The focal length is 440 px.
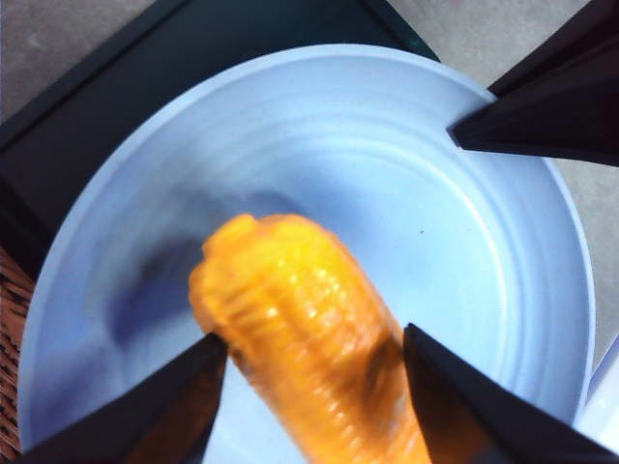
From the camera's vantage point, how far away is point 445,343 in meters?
0.201

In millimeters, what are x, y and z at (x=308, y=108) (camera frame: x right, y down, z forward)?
(-3, -46, 162)

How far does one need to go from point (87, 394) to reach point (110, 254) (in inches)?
1.69

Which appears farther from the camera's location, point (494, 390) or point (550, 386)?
point (550, 386)

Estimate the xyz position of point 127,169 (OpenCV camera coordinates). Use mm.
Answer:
(-53, -18, 124)

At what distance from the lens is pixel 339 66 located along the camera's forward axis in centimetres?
14.9

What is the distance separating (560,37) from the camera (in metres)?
0.135

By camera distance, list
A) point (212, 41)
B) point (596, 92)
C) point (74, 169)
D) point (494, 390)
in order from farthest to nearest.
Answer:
point (212, 41)
point (74, 169)
point (596, 92)
point (494, 390)

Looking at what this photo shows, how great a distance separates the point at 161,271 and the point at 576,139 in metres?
0.145

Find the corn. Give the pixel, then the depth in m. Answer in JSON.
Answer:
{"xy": [301, 330], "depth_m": 0.112}

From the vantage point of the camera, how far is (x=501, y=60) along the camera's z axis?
323mm

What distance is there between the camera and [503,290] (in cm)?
19.7

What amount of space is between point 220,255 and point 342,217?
0.085 m

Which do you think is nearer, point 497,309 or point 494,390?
point 494,390

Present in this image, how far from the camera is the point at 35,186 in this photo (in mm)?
243

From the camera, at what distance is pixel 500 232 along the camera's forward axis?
19.3cm

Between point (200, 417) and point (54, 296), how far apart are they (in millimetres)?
51

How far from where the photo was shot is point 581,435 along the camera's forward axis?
7.1 centimetres
